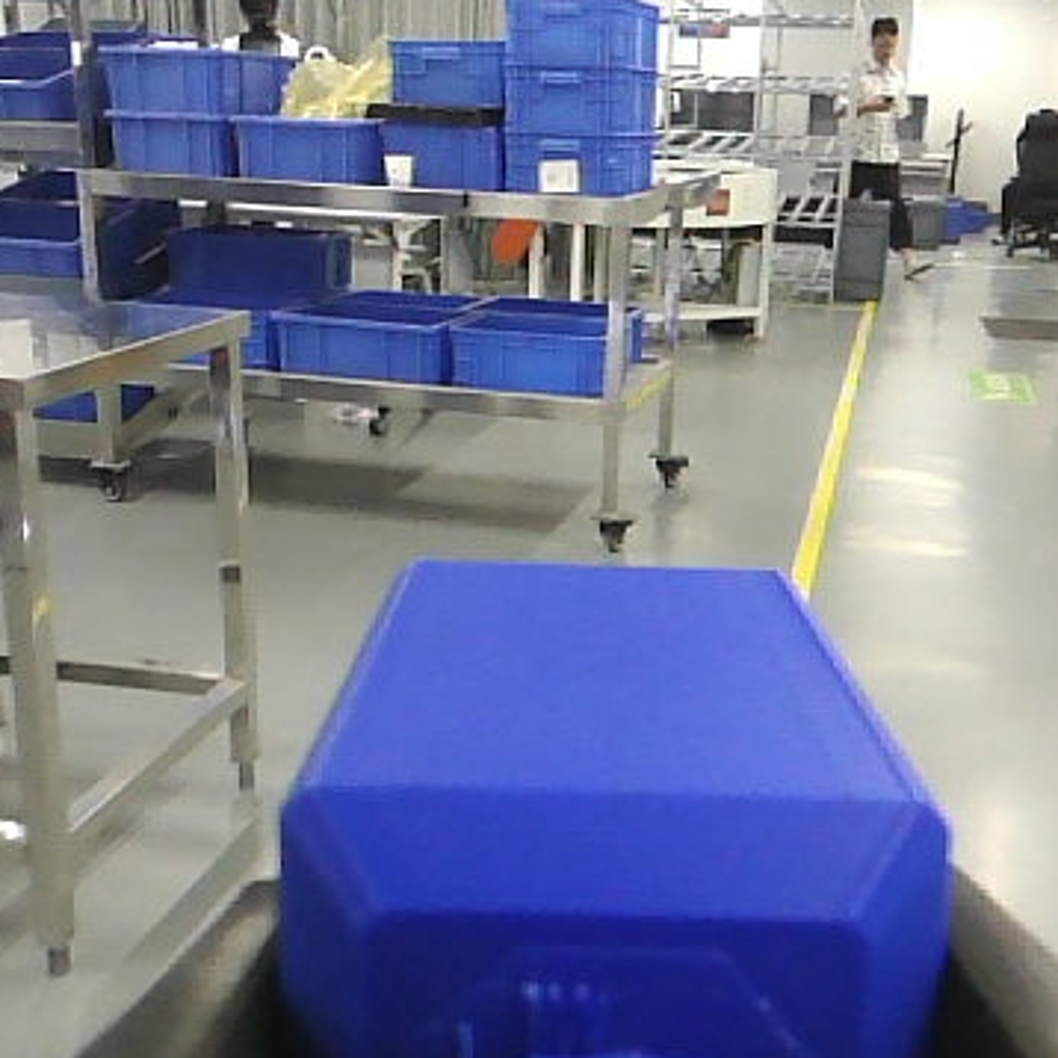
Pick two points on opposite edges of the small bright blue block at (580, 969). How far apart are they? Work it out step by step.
True size ≈ 4.4 cm
Edges: (279, 961), (940, 979)
Apparent size = √((940 - 279)² + (979 - 961)²) = 661 px
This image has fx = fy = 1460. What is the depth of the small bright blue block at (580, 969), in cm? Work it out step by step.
Depth = focal length · true size / apparent size = 1460 · 4.4 / 661 = 9.7 cm
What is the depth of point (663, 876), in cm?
9.1
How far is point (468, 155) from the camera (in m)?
3.67
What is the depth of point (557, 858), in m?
0.09
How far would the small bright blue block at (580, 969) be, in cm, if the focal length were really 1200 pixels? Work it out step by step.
Depth = focal length · true size / apparent size = 1200 · 4.4 / 661 = 8.0 cm
